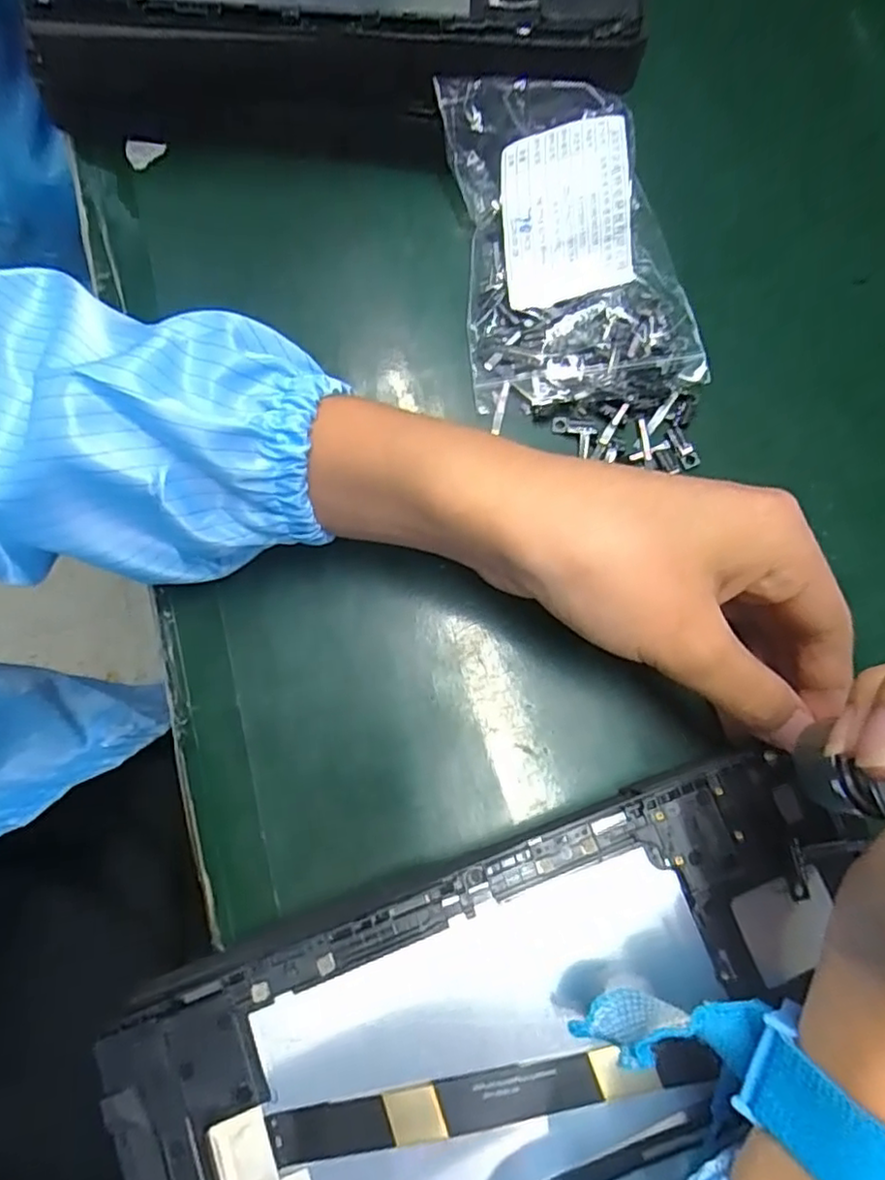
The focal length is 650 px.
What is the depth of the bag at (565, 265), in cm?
26.4
